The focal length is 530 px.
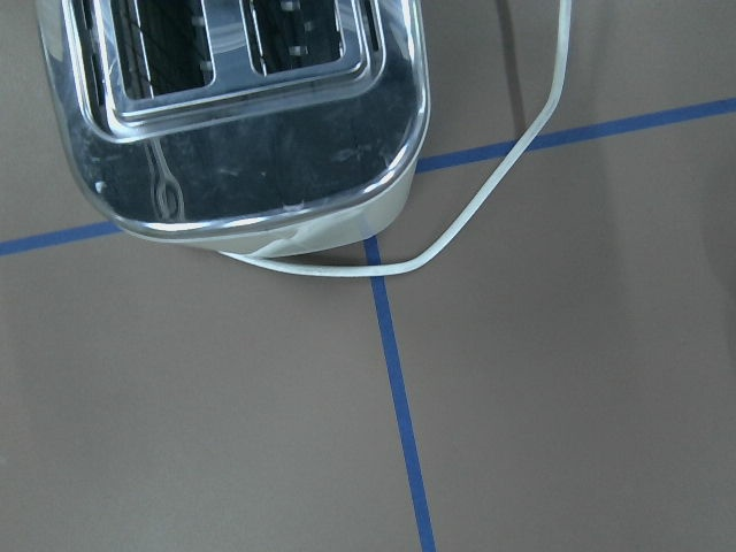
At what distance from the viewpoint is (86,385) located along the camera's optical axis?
40.1 cm

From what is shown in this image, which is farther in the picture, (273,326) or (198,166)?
(273,326)

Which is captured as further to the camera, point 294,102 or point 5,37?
point 5,37

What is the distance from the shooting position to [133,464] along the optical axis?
39.9 centimetres

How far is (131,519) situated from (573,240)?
1.270 ft

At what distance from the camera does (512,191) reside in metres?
0.39

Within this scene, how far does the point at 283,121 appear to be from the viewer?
21.1 centimetres

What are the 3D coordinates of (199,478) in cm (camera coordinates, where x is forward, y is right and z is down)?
(39.7, -12.6, 15.0)

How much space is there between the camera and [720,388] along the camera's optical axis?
0.38 metres

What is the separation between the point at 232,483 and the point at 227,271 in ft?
0.52

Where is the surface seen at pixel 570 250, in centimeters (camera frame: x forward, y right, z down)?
(38.8, 14.7, -2.0)

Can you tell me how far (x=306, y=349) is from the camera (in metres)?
0.40

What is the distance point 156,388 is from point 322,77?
0.932ft

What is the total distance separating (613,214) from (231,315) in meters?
0.29

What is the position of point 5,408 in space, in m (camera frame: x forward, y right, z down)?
(0.403, -0.276, 0.099)

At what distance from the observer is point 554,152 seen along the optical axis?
0.39 m

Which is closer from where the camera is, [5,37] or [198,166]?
[198,166]

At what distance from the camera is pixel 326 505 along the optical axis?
394mm

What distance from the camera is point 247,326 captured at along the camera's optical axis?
0.40 m

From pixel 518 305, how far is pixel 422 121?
21.2 centimetres

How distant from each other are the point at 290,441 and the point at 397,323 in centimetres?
11.7
